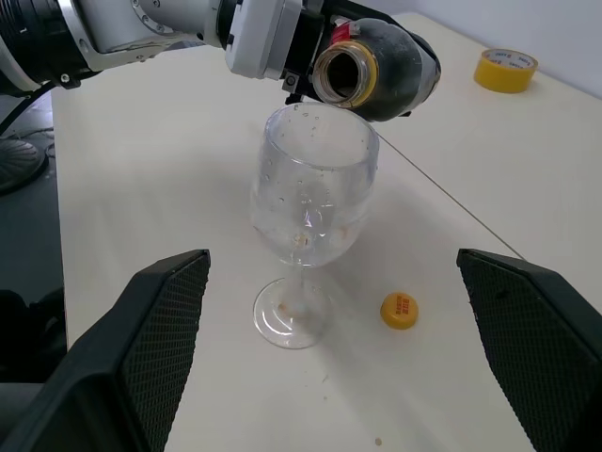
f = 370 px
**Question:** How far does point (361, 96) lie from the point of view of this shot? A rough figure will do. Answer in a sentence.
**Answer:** In camera coordinates, point (361, 96) has a depth of 8 inches.

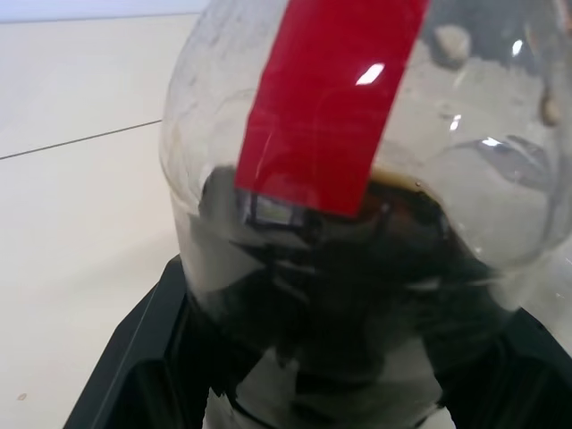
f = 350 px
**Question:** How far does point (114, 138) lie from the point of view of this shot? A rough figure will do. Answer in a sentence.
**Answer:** In camera coordinates, point (114, 138) has a depth of 9 inches.

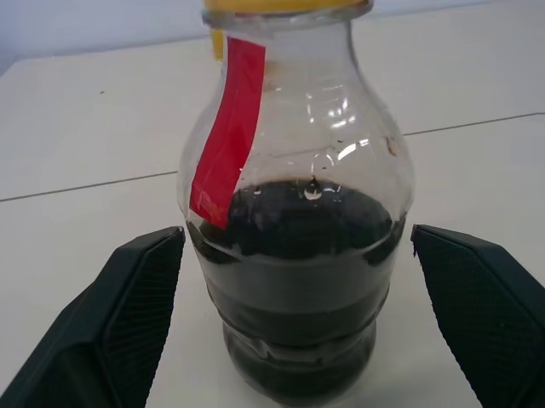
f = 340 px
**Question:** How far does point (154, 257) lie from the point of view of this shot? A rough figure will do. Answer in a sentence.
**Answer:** In camera coordinates, point (154, 257) has a depth of 3 inches.

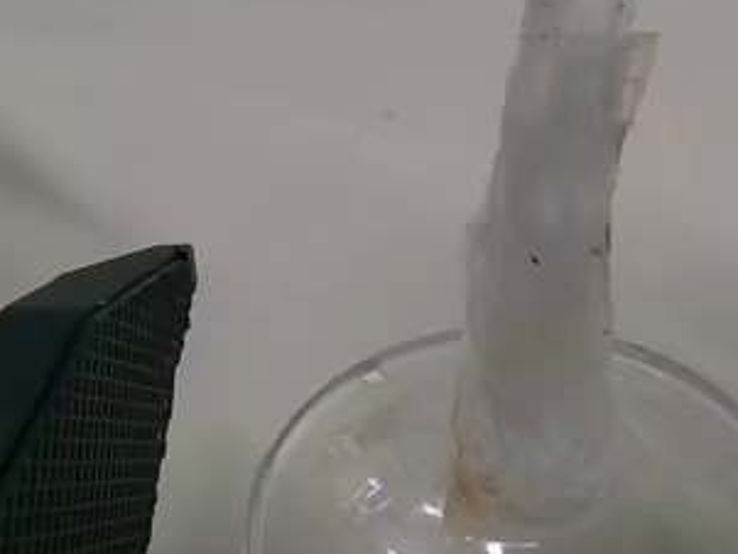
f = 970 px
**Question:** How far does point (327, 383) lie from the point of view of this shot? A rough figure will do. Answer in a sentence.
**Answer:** In camera coordinates, point (327, 383) has a depth of 6 inches.

